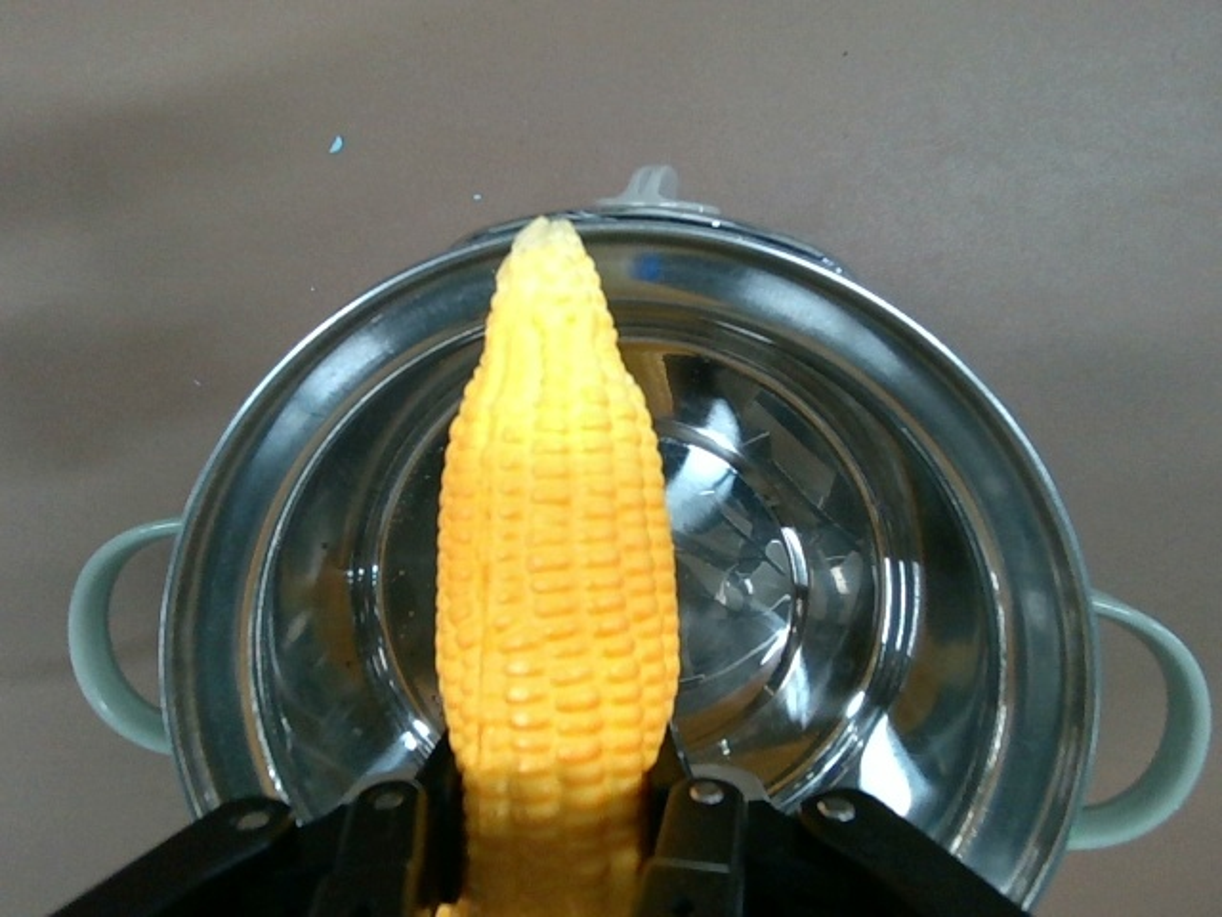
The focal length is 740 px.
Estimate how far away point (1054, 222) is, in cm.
29.0
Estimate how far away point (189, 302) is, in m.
0.313
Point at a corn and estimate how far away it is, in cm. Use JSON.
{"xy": [558, 616], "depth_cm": 11.3}
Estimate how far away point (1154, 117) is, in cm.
28.4
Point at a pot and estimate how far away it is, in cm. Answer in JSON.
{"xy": [795, 371], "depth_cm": 20.3}
